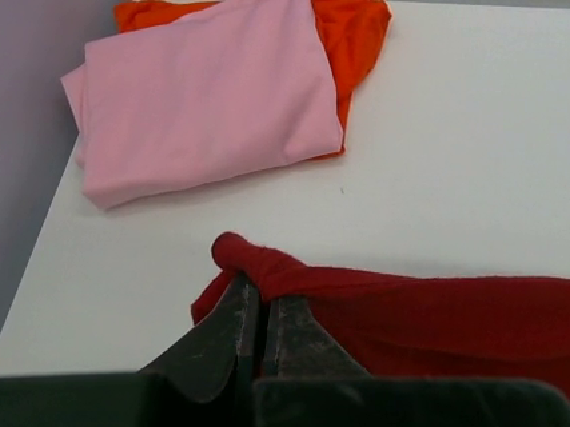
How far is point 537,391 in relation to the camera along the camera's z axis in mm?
34

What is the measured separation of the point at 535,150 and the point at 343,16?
0.774 feet

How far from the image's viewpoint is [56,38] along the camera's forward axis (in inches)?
21.42

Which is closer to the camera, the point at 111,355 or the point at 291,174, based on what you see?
the point at 111,355

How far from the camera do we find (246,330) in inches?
3.89

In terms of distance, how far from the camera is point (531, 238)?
0.43 meters

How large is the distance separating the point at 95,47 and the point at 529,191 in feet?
1.41

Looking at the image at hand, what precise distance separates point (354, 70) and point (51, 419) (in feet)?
1.67

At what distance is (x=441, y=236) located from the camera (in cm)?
44.4

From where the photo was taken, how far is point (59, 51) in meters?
0.55

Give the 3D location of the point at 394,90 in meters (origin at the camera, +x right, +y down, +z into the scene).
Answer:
(0.109, -0.122, 0.519)

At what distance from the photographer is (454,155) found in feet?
1.57

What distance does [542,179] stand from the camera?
45.6cm

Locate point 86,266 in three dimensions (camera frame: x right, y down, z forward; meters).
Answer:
(-0.180, 0.048, 0.473)

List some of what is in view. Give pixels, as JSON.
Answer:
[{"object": "crimson cloth", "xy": [503, 326]}]

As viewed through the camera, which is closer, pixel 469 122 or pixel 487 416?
pixel 487 416

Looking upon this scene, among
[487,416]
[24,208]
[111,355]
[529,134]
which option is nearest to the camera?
[487,416]

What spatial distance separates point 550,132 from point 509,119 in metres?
0.04
